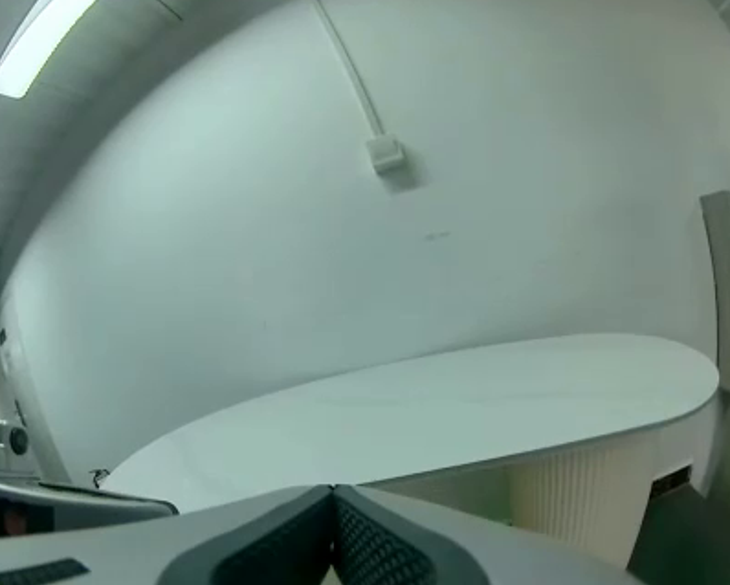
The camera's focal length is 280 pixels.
From where the picture was taken, point (x=402, y=354) is about 81.4 centimeters away.
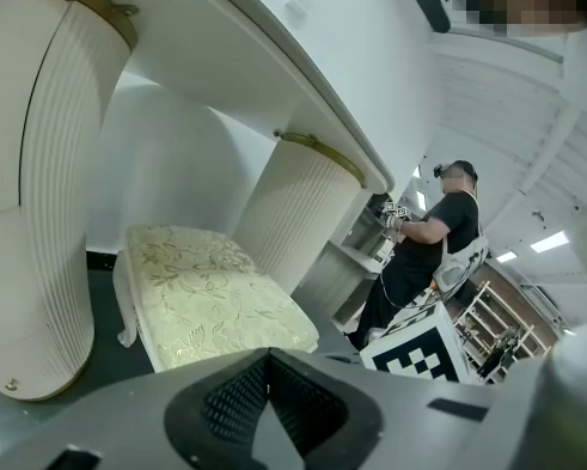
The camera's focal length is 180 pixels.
From where the picture was taken, point (x=237, y=322) is about 20.3 centimeters away.
